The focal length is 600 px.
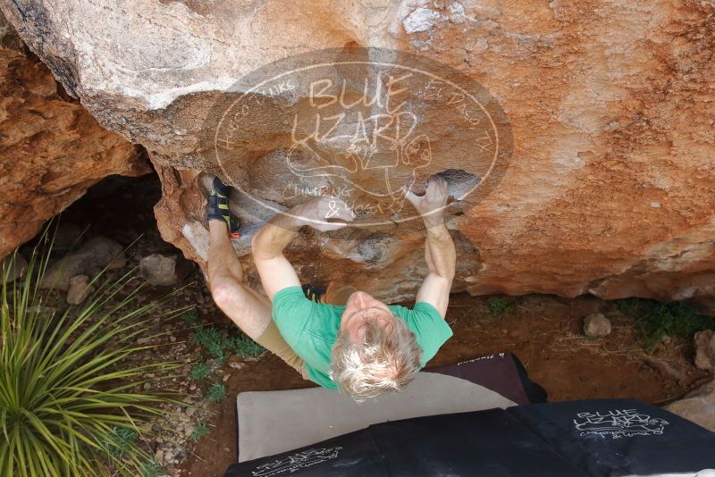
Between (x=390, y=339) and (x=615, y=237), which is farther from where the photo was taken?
(x=615, y=237)

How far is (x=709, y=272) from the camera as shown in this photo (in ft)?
9.80

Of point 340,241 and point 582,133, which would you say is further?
point 340,241

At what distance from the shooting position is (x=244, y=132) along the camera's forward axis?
1866 millimetres

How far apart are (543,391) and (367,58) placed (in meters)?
2.26

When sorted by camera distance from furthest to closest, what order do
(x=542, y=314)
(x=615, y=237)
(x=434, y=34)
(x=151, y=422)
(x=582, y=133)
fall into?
(x=542, y=314)
(x=151, y=422)
(x=615, y=237)
(x=582, y=133)
(x=434, y=34)

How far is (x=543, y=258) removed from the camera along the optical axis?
281cm

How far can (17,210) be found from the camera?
273 centimetres

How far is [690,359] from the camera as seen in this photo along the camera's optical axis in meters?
3.45

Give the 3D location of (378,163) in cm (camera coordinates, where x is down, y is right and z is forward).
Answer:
(-26, 7, 204)

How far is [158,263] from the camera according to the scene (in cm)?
344

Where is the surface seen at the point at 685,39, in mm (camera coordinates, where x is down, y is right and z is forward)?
(-518, 854, 1553)

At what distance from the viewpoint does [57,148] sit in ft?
8.05

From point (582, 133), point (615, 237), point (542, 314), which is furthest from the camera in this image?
point (542, 314)

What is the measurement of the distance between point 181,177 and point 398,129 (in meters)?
1.03

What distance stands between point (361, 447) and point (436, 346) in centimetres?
75

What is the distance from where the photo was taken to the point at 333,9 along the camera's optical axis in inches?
61.0

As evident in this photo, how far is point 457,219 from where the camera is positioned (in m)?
2.45

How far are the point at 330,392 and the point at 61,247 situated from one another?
186 centimetres

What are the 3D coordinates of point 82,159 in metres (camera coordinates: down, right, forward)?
(-0.34, -1.18, 2.56)

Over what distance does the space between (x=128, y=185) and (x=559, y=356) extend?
2.91 meters

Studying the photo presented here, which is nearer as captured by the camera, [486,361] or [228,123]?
[228,123]

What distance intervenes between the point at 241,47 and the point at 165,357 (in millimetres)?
2124
